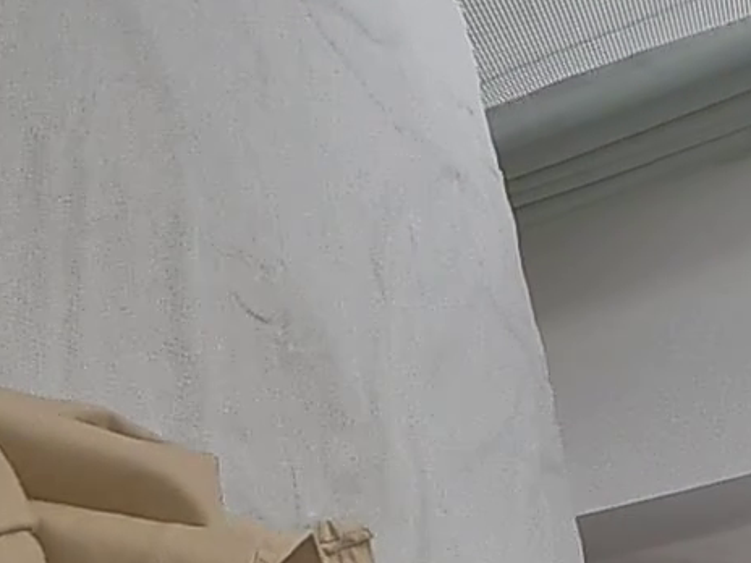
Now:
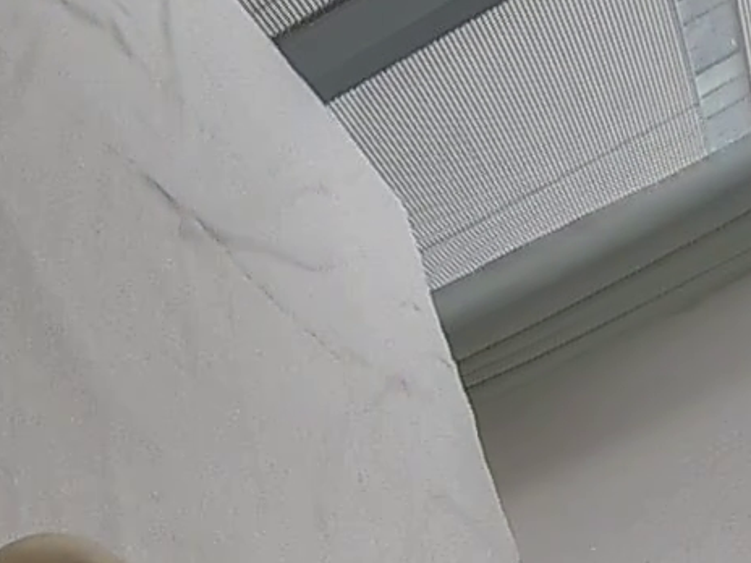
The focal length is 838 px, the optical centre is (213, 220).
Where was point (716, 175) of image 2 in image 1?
out of view
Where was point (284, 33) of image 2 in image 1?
out of view
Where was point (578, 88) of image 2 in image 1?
out of view
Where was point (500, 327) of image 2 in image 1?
[539, 157]
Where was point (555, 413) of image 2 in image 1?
[586, 247]
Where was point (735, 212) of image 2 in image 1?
out of view
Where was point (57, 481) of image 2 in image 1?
[128, 169]
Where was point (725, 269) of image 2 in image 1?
out of view
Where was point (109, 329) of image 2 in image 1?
[183, 37]
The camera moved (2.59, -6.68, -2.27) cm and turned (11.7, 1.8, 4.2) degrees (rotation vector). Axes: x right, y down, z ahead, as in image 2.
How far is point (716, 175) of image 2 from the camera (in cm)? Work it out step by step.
In image 1: out of view, so can't triangulate
Depth by eye: about 165.2 cm
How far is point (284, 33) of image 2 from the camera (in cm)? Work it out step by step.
In image 1: out of view, so can't triangulate
Depth by eye: about 155.6 cm
